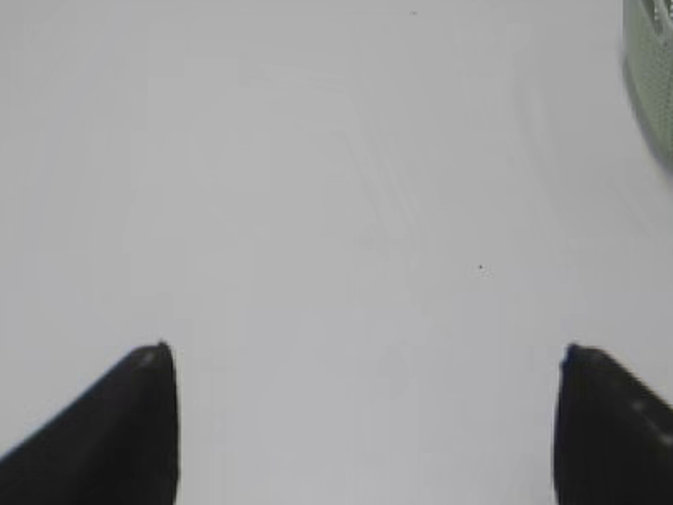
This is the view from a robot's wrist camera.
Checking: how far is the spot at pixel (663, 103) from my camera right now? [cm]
Approx. 42.4 cm
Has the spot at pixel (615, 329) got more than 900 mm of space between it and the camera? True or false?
False
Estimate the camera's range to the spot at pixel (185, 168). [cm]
Approx. 47.5 cm
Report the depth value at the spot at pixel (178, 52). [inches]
Approx. 21.3 in
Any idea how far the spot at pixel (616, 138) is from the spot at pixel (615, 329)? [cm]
Approx. 13.7 cm
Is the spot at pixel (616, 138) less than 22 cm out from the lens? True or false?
False
